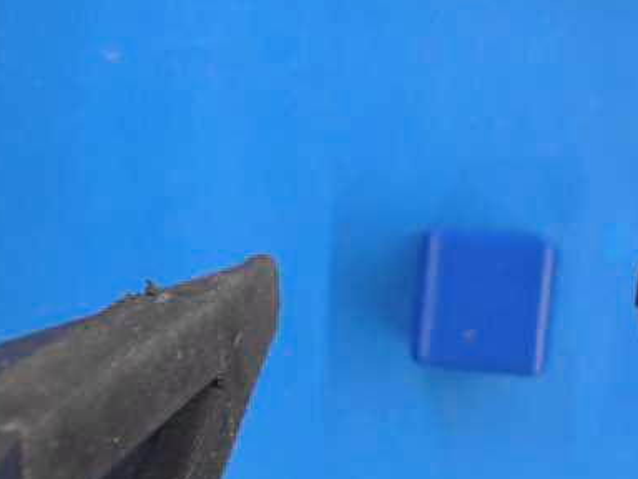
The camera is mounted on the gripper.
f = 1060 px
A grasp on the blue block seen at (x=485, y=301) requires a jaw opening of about 1.6 inches.
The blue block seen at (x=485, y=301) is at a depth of 12.2 inches.
